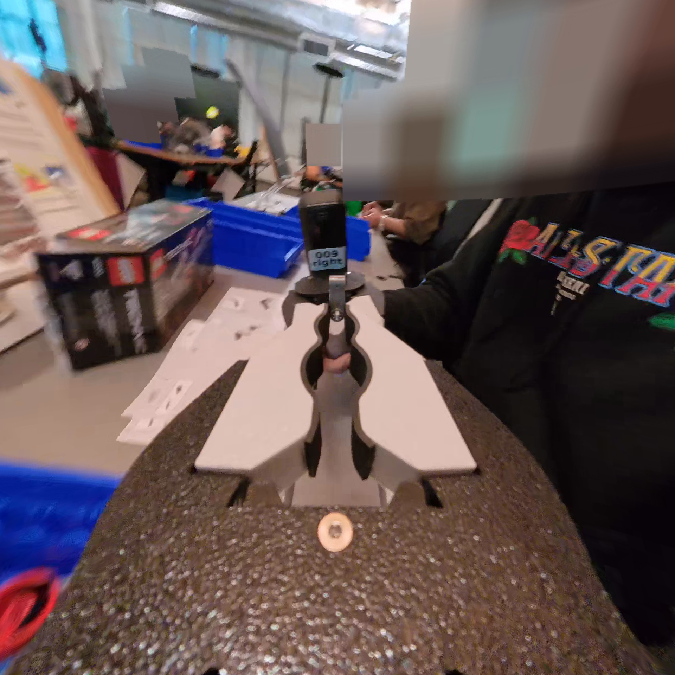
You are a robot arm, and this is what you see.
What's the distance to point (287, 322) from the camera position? approx. 252 mm
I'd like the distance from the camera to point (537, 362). approx. 321 mm
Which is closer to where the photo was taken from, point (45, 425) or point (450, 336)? point (45, 425)
